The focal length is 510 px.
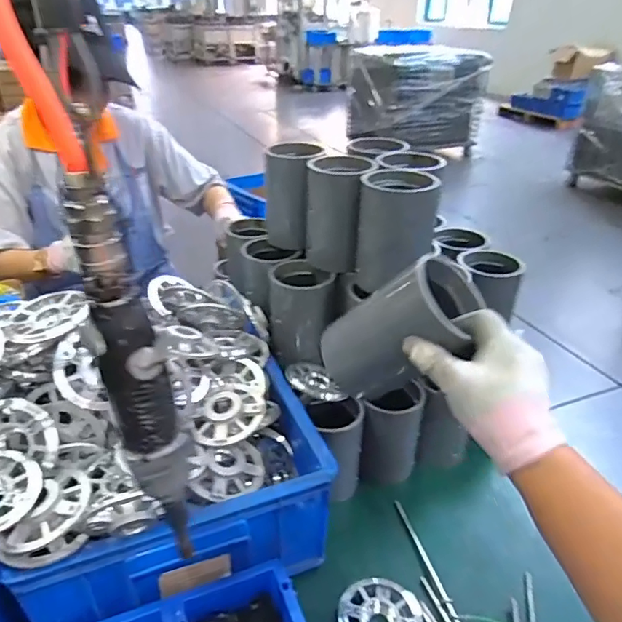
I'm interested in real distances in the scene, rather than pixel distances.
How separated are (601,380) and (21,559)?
229.1 cm

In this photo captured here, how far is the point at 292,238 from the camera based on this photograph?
68.7 centimetres

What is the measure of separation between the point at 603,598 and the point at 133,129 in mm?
1165

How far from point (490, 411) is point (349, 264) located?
0.302 metres

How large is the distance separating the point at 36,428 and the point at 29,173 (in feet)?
2.719

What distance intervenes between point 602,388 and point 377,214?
6.589ft

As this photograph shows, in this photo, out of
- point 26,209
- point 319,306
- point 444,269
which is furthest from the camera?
point 26,209

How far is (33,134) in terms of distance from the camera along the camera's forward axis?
1021 mm

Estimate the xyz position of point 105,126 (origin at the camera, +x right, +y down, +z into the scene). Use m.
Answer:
(-0.446, -0.401, 1.114)

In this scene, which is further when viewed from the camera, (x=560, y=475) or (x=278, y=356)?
(x=278, y=356)

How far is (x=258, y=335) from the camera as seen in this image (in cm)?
64.7

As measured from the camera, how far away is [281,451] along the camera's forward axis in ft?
1.865

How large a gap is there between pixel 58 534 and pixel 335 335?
0.913ft

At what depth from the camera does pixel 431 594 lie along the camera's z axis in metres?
0.528

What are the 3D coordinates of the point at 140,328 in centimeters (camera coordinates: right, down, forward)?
(-9.1, 0.9, 26.8)

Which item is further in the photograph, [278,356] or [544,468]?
[278,356]

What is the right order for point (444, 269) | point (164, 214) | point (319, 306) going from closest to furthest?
point (444, 269) → point (319, 306) → point (164, 214)

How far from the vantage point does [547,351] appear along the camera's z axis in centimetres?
222.9

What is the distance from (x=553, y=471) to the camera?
1.132ft

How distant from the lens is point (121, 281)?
26.1 centimetres

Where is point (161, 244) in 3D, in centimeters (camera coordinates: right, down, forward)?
(-37.5, -16.7, 127.4)

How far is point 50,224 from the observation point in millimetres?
1125
